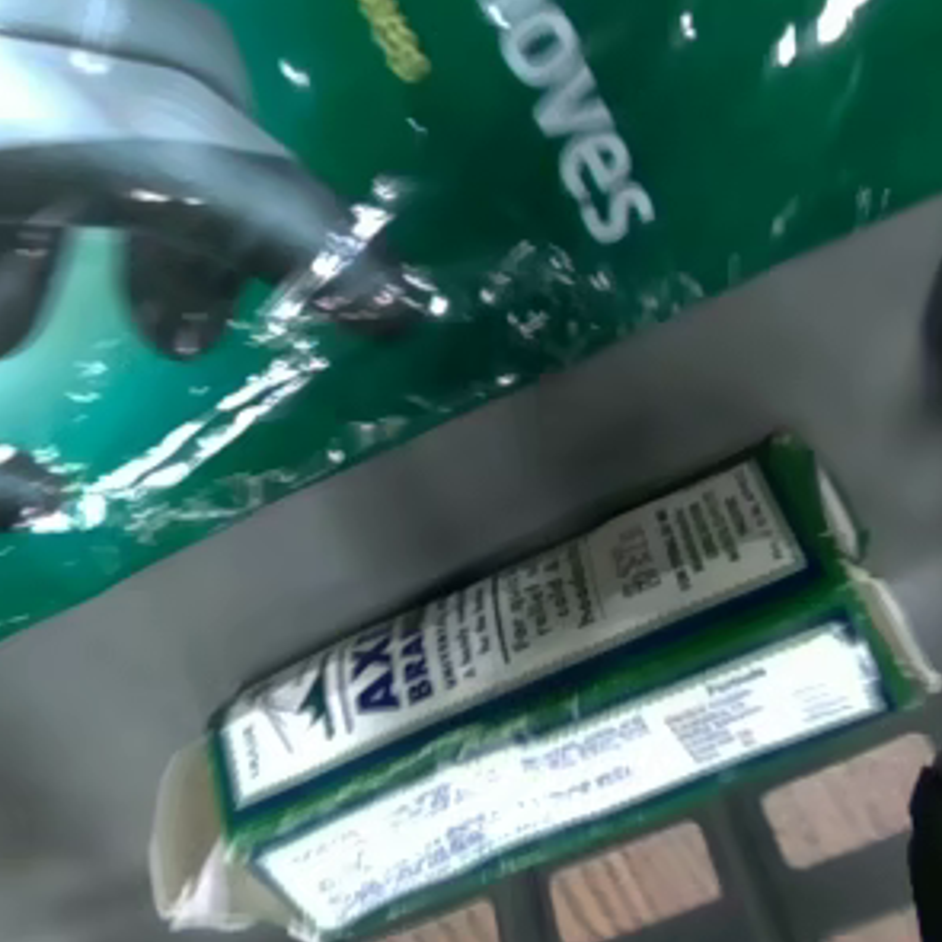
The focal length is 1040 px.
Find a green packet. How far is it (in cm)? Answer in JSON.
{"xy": [547, 707], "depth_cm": 12.8}
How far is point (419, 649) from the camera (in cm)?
14.1
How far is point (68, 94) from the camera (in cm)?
10.0
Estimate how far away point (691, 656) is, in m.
0.123
